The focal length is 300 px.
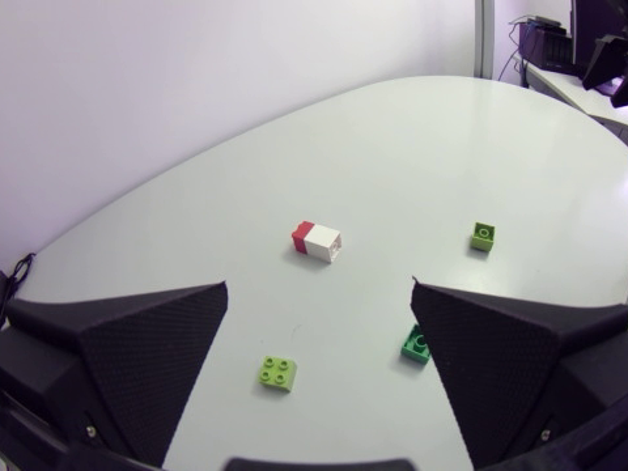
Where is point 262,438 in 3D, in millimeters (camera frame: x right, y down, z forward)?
(-52, 207, 247)

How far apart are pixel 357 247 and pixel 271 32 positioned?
1.956 feet

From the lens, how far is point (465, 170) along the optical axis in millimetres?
479

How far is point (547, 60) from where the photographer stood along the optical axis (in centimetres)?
85.8

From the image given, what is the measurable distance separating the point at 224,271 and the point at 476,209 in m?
0.391

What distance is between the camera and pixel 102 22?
390 mm

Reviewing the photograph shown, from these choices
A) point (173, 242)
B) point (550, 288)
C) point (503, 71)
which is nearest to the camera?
point (550, 288)

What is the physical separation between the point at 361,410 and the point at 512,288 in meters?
0.232

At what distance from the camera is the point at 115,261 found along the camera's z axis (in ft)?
1.529

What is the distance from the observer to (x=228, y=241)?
45.5 centimetres

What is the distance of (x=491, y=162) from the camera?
0.484 m

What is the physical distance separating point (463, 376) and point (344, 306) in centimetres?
27.4

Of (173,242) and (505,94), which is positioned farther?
(505,94)

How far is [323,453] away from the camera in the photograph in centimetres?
23.0

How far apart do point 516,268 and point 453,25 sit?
3.688 feet

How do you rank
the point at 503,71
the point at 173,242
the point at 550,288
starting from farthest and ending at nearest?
the point at 503,71 → the point at 173,242 → the point at 550,288

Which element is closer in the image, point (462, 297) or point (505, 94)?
point (462, 297)

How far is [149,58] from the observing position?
0.505m

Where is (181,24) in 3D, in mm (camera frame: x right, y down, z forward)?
(-305, -469, 497)

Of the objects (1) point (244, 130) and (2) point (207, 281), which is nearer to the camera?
(2) point (207, 281)

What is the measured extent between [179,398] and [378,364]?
0.842 feet

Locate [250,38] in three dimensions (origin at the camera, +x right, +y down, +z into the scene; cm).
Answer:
(-15.9, -48.1, 60.5)

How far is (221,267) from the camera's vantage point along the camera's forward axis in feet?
1.373
